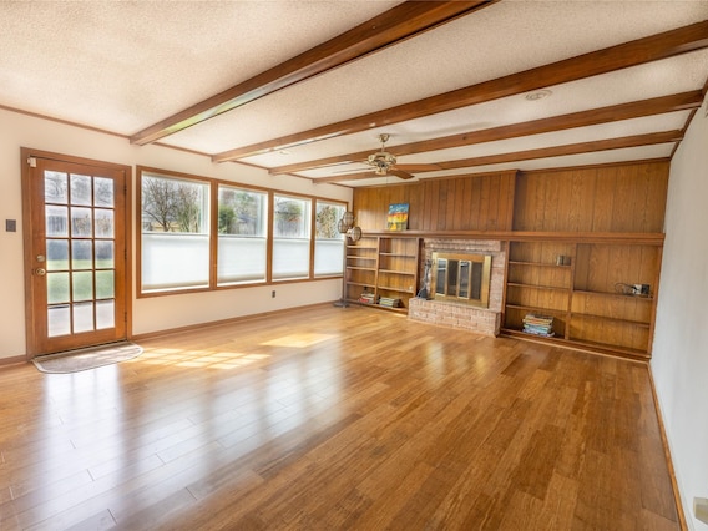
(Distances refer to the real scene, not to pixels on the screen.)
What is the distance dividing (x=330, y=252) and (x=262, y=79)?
5.30 metres

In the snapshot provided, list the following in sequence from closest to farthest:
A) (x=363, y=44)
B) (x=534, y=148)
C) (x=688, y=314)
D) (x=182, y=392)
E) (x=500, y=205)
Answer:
(x=363, y=44), (x=688, y=314), (x=182, y=392), (x=534, y=148), (x=500, y=205)

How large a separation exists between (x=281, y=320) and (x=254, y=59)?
4364 millimetres

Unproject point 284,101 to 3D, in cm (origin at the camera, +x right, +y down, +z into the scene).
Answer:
(-63, -147, 315)

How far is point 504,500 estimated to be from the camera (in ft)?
6.82

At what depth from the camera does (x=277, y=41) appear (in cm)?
219

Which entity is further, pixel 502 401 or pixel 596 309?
pixel 596 309

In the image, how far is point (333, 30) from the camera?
2078mm

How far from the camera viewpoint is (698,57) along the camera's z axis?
2.33 meters

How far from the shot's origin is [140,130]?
160 inches

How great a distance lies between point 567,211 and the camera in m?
5.46

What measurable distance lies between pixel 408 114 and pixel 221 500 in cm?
312

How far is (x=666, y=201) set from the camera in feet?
15.6

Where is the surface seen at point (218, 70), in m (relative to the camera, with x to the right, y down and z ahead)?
(-1.00, -1.44, 2.57)

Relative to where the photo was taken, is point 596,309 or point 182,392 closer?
point 182,392

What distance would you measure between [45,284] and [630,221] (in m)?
7.28

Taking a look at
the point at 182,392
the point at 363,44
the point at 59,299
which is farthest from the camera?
the point at 59,299

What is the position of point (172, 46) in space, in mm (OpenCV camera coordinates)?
(-1185, -1425, 2256)

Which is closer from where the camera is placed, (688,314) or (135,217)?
(688,314)

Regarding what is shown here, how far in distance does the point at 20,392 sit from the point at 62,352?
1017 millimetres

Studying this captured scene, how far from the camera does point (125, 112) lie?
348 cm

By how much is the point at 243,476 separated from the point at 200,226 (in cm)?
401

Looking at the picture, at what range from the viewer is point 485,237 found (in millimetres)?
5915
